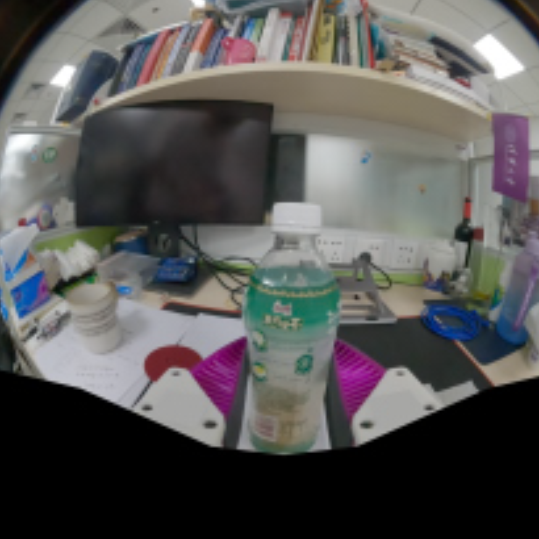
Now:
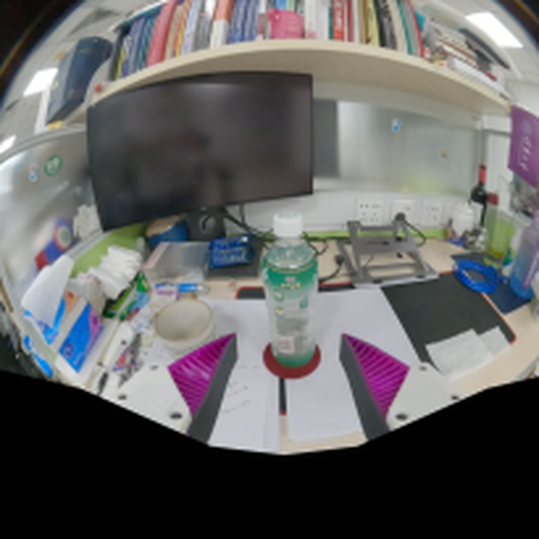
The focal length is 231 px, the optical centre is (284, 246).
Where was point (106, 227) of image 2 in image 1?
[79, 223]
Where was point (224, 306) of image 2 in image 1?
[146, 311]
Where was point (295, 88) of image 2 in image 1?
[256, 117]
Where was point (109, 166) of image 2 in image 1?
[91, 170]
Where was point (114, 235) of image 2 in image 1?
[85, 232]
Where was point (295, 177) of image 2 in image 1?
[247, 205]
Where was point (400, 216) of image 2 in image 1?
[365, 256]
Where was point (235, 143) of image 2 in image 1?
[192, 165]
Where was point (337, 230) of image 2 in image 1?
hidden
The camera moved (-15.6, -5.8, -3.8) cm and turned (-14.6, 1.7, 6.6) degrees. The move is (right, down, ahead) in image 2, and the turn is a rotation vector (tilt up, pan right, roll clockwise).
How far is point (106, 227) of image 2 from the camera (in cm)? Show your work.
In image 1: (79, 223)
Lens distortion: too large to triangulate
Depth ~ 43.8 cm
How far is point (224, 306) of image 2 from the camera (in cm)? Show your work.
In image 1: (146, 311)
Lens distortion: too large to triangulate
Depth ~ 43.7 cm
